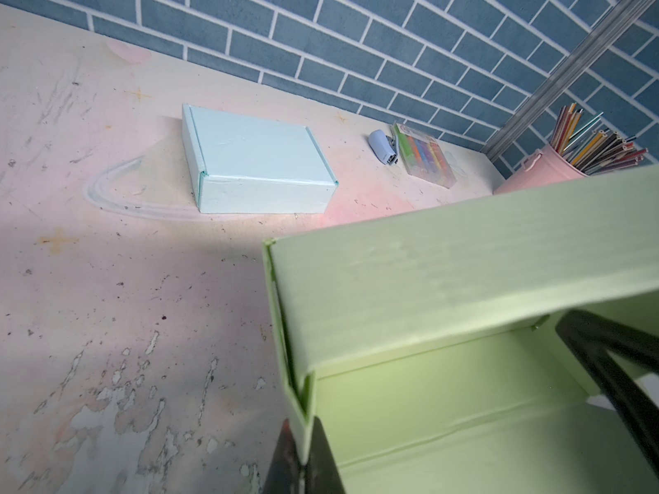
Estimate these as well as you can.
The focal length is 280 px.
**Question:** Tell me the distance from the viewpoint to the closed light blue box at (x=257, y=157).
[1] 59.2cm
[2] 29.1cm
**Answer:** 2

**Question:** Estimate depth: point (x=161, y=101).
[1] 16.6cm
[2] 34.5cm
**Answer:** 2

**Question:** Say the depth of point (x=15, y=364).
[1] 3.0cm
[2] 6.5cm
[3] 14.2cm
**Answer:** 3

**Question:** What is the depth value of point (x=47, y=339)?
[1] 34.4cm
[2] 15.6cm
**Answer:** 2

**Question:** I want to know how far point (x=244, y=65) is from the camera.
[1] 74.7cm
[2] 33.1cm
[3] 49.7cm
[4] 22.0cm
**Answer:** 3

